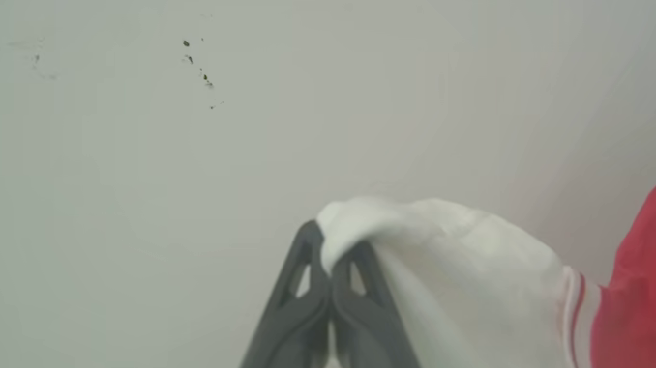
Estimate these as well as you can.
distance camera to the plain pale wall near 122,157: 35.0 cm
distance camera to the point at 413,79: 38.2 cm
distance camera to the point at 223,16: 35.2 cm
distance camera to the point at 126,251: 35.2 cm
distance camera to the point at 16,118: 33.9 cm
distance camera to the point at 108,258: 35.0 cm
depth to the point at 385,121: 37.8 cm
